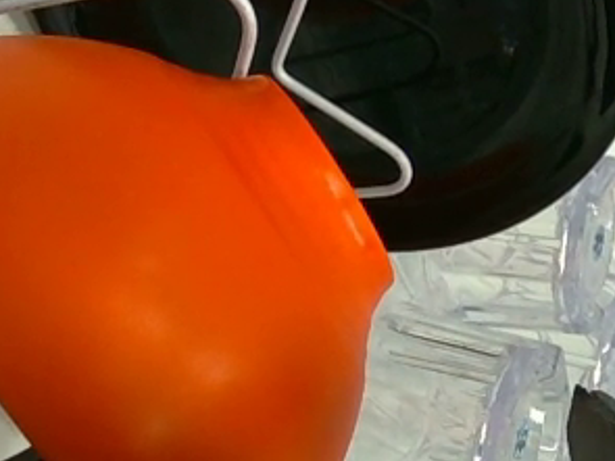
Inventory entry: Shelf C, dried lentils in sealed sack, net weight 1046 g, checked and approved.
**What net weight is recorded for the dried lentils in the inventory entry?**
The recorded net weight of the dried lentils is 1046 g.

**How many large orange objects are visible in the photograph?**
There is one large orange object visible.

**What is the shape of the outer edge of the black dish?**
Rounded and curved

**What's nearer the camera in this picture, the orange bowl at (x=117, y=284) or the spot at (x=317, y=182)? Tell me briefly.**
The orange bowl at (x=117, y=284) is nearer.

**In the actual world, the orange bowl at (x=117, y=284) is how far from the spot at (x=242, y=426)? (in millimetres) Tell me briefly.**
Approximately 23 millimeters.

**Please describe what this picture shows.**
The picture shows a close view of a smooth orange bowl-like vessel beside a glossy black dish, with bent white wires and several clear, transparent items nearby.

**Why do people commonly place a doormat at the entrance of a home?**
People place a doormat at the entrance so that dirt and moisture can be wiped from shoes before entering.

